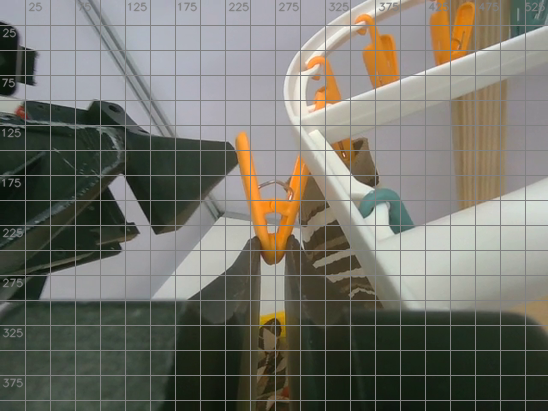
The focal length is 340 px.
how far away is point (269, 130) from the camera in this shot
It's 69.9 cm away.
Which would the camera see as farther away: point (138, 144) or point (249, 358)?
It would be point (138, 144).
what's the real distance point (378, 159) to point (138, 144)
Straight line: 49.5 cm.
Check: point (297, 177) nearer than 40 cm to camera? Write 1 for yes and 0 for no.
1
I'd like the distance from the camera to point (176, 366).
It's 3.6 cm away.
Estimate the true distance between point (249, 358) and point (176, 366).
Approximately 5.1 cm.
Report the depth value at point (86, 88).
70.9 cm.
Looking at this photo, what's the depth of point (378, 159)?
It's 60.6 cm away.
